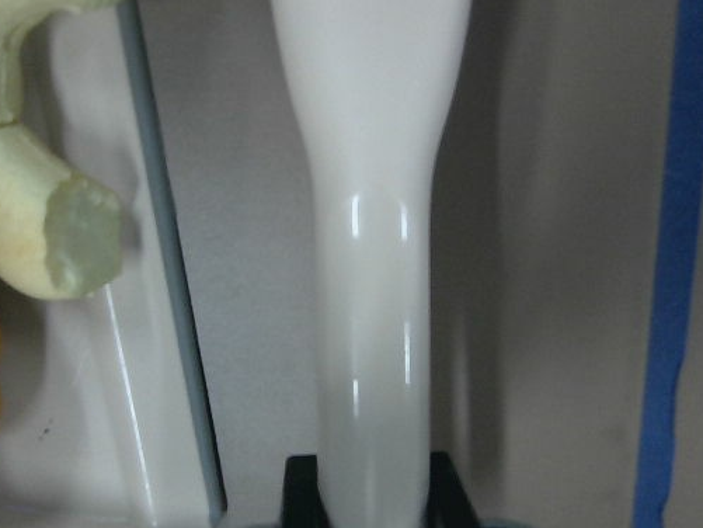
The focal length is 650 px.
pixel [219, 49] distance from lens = 17.5 centimetres
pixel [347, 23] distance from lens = 11.5 centimetres
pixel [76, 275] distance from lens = 14.5 centimetres
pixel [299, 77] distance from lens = 12.2 centimetres
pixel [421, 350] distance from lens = 12.7 centimetres
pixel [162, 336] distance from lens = 19.5 centimetres
